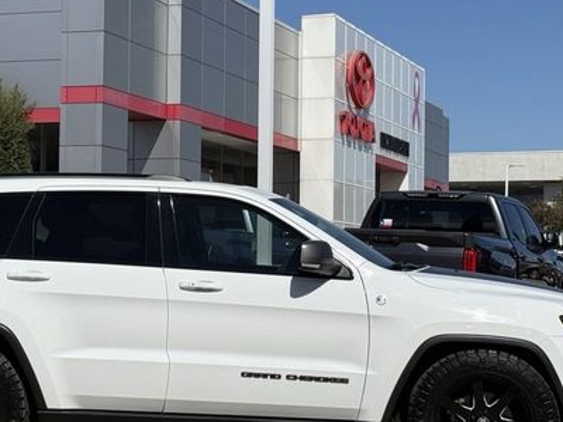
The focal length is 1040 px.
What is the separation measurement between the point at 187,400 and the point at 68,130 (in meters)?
19.6

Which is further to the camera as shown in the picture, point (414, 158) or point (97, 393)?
point (414, 158)

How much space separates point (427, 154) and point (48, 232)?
156 ft

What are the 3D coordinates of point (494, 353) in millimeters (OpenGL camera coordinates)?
(1241, -833, -6132)

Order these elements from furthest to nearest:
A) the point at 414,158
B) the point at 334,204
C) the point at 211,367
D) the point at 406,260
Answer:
the point at 414,158, the point at 334,204, the point at 406,260, the point at 211,367

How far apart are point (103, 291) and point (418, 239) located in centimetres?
477

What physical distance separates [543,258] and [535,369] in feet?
24.4

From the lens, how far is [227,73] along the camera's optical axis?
3057 cm

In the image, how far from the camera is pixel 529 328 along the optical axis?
6.09 m

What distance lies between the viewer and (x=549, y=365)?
609 cm

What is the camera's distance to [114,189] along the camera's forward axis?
6431mm

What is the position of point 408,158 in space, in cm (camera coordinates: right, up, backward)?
(574, 239, -4725)

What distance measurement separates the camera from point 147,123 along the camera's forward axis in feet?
91.7

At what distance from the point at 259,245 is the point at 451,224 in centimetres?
676

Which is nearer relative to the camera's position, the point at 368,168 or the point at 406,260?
the point at 406,260

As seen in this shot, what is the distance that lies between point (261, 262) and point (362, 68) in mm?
33024

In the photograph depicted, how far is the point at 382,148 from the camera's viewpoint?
42862 mm

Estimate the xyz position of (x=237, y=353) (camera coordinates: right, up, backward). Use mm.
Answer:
(-260, -839, -6077)

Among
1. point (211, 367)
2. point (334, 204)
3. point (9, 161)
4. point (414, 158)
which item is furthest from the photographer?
point (414, 158)

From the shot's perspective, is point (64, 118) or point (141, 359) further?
point (64, 118)

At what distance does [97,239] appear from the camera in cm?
631

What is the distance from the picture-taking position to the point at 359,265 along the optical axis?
6.18 meters

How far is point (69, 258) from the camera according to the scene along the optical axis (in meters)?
6.25
